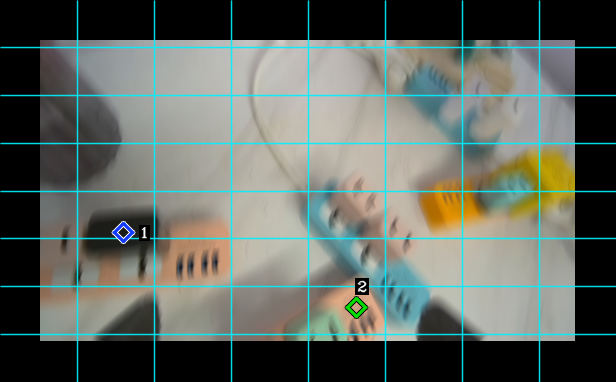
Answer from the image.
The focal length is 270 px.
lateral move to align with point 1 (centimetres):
left by 12.8
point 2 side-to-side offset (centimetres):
right by 6.3
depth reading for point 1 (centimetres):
20.3
